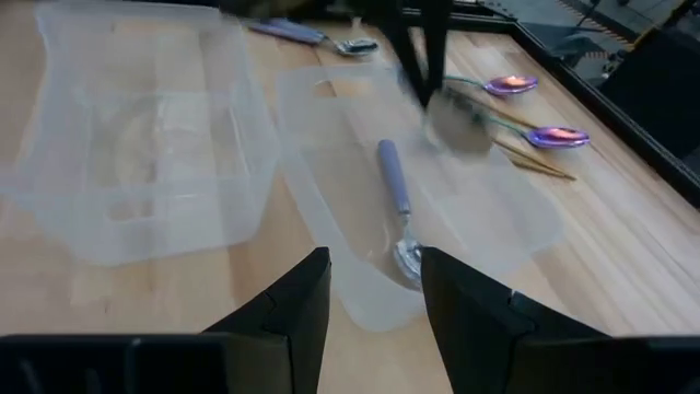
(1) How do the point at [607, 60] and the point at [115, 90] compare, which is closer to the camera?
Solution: The point at [115, 90]
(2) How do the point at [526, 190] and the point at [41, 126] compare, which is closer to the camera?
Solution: The point at [41, 126]
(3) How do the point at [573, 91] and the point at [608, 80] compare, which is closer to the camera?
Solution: The point at [573, 91]
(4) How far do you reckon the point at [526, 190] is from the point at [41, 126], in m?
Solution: 0.47 meters
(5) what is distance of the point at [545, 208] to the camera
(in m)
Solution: 0.38 meters
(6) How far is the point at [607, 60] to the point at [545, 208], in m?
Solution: 3.52 meters
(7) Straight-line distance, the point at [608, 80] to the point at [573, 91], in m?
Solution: 2.18 meters
